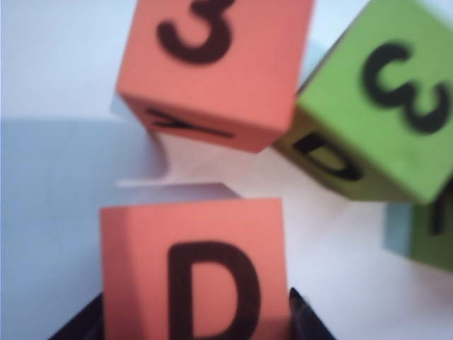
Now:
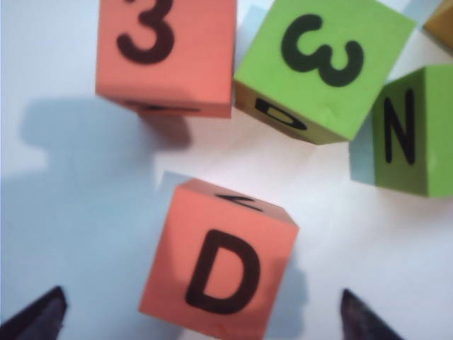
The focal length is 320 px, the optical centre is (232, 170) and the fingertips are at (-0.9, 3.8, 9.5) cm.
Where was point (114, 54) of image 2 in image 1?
[151, 43]
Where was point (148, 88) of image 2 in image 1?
[187, 95]
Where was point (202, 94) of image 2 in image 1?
[254, 113]
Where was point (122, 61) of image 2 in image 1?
[160, 54]
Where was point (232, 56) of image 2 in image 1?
[299, 74]
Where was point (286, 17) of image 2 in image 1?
[371, 39]
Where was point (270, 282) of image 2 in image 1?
out of view
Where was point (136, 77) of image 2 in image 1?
[173, 78]
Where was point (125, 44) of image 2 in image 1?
[168, 35]
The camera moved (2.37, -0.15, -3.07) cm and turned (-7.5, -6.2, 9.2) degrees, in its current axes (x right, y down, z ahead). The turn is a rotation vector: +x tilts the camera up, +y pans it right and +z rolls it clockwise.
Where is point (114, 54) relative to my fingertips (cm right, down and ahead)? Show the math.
Match in image 1: (151, 43)
Lens distortion: small
With the camera's turn undone = (151, 43) rotated by (7.5, 6.2, -9.2) degrees = (160, 8)
Shift in x = 160 - 114 = 46 px
Pixels from centre = 160 - 232 = -72 px
Depth = (focal length * move right - pixels from centre * move ahead) / shift = (320 * 2.37 - (-72) * (-3.07)) / 46 = (758.4 - 221.04) / 46 = 537.36 / 46 = 11.7 cm
Right of the camera = (x - centre x) * depth / focal length = (114 - 232) * 11.7 / 320 = -4.3 cm
Down from the camera = (y - centre y) * depth / focal length = (54 - 170) * 11.7 / 320 = -4.2 cm
From the fingertips = (right, down, depth) - fingertips = (-4.3, -4.2, 11.7) - (-0.9, 3.8, 9.5) = (-3.4, -8.0, 2.2) cm
Between the fingers? no
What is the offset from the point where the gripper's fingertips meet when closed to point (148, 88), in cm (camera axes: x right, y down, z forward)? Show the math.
Match in image 1: (187, 95)
Lens distortion: small
With the camera's turn undone = (187, 95) rotated by (7.5, 6.2, -9.2) degrees = (206, 56)
Shift in x = 206 - 148 = 58 px
Pixels from centre = 206 - 232 = -26 px
Depth = (focal length * move right - pixels from centre * move ahead) / shift = (320 * 2.37 - (-26) * (-3.07)) / 58 = (758.4 - 79.82) / 58 = 678.58 / 58 = 11.7 cm
Right of the camera = (x - centre x) * depth / focal length = (148 - 232) * 11.7 / 320 = -3.1 cm
Down from the camera = (y - centre y) * depth / focal length = (88 - 170) * 11.7 / 320 = -3.0 cm
From the fingertips = (right, down, depth) - fingertips = (-3.1, -3.0, 11.7) - (-0.9, 3.8, 9.5) = (-2.2, -6.8, 2.2) cm
Between the fingers? no
